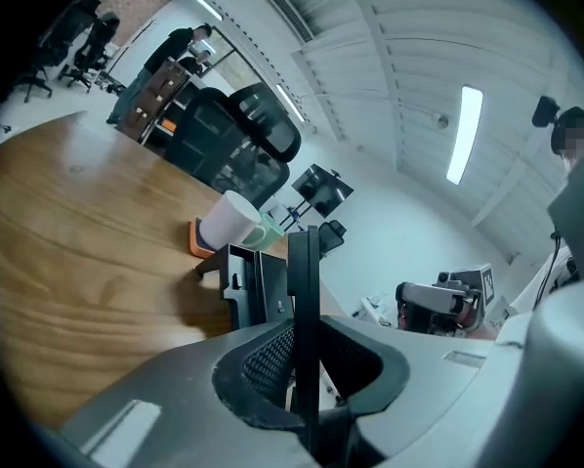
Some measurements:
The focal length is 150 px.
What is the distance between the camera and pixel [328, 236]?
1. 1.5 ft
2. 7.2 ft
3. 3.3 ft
2

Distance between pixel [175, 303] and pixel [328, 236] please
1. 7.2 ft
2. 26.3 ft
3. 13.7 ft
1

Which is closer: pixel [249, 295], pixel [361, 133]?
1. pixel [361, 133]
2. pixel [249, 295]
2

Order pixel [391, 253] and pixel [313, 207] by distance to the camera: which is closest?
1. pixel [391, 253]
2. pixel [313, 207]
1

